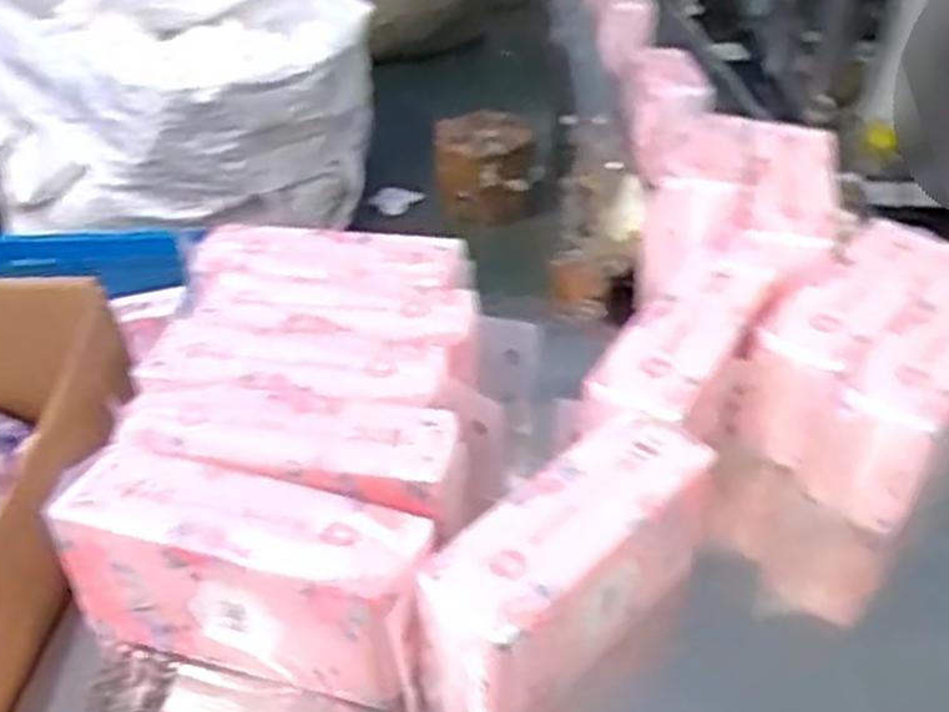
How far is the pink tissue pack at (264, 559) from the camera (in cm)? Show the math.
Opposite edges: (47, 526), (414, 617)
True span ≈ 29.1 cm
Apparent span = √((414 − 47)² + (617 − 526)²) = 378 px
Focal length ≈ 970 px
Distance from the camera = focal length × true span ÷ apparent span = 970 × 29.1 ÷ 378 = 74.7 cm
